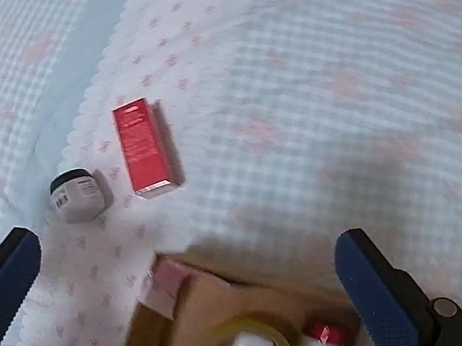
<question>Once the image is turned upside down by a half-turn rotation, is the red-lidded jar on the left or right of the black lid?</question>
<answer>Left</answer>
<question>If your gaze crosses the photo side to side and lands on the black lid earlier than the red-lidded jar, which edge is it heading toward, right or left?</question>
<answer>Right</answer>
